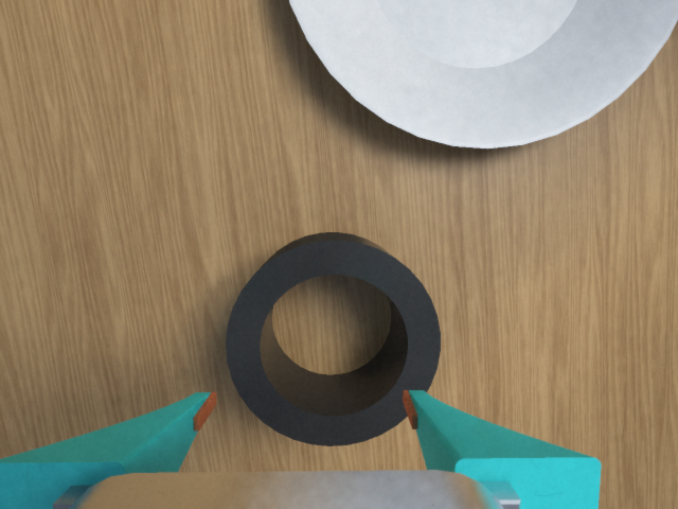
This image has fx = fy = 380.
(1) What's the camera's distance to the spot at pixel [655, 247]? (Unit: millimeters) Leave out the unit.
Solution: 245
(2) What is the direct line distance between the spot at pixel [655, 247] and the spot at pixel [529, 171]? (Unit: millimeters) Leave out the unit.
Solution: 99
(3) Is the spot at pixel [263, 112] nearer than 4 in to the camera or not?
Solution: Nope
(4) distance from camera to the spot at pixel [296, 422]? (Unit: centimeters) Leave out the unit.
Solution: 19.9
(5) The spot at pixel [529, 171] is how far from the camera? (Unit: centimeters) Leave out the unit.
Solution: 23.4
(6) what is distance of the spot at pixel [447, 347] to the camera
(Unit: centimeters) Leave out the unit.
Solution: 24.8
